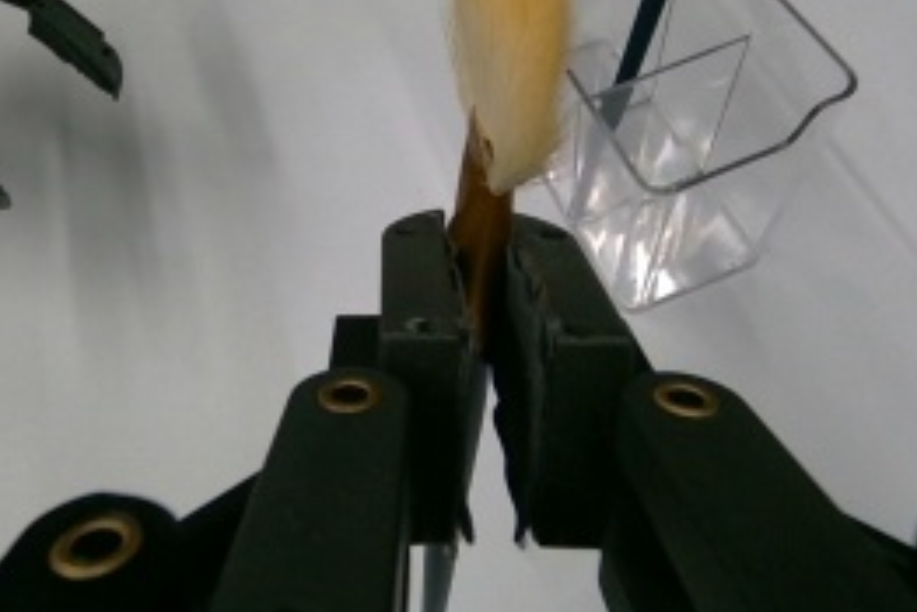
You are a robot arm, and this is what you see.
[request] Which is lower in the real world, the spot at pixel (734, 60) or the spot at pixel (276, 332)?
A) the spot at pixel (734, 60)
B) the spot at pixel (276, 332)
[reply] B
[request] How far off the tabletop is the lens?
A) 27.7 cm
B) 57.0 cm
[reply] A
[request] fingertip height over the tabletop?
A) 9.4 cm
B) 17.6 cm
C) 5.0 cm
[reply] B
